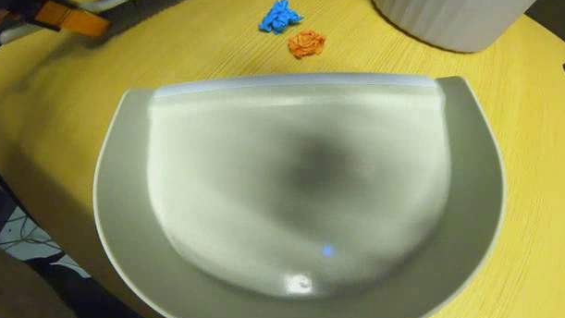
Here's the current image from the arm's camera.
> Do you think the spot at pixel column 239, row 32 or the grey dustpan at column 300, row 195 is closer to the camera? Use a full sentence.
Comparing the spot at pixel column 239, row 32 and the grey dustpan at column 300, row 195, the smaller distance from the camera belongs to the grey dustpan at column 300, row 195.
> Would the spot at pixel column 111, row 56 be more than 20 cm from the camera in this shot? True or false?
True.
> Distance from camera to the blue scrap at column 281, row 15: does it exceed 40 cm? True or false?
False.
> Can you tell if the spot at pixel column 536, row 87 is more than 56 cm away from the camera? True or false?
False.
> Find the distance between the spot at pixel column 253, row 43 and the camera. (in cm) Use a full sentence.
The range from the camera to the spot at pixel column 253, row 43 is 31.3 cm.
